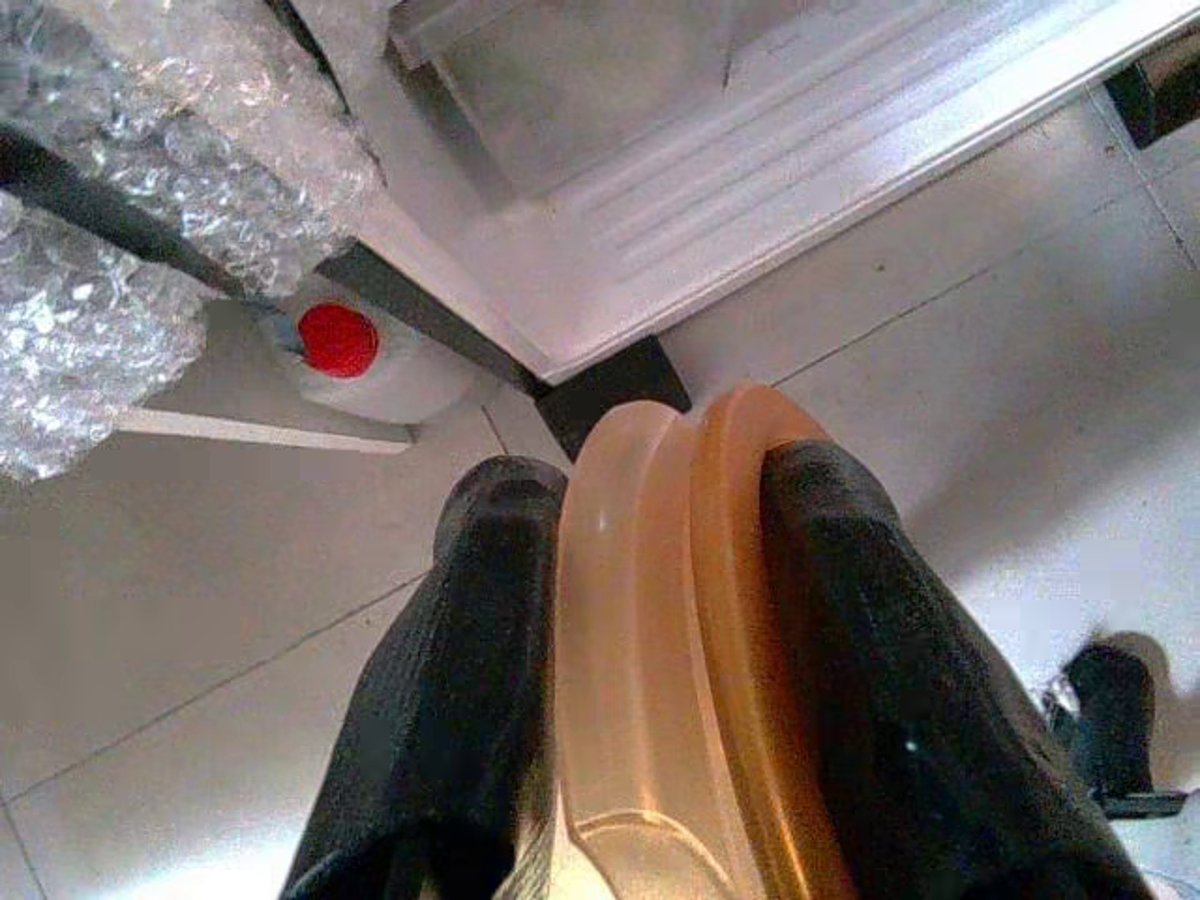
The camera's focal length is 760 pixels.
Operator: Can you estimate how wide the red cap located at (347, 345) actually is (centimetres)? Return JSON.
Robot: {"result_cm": 4.7}
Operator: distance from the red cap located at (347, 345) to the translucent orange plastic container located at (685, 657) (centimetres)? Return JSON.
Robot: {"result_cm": 39.9}
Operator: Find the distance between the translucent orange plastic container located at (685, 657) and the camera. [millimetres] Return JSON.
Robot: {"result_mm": 71}
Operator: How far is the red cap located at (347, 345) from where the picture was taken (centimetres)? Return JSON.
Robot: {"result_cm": 43.0}
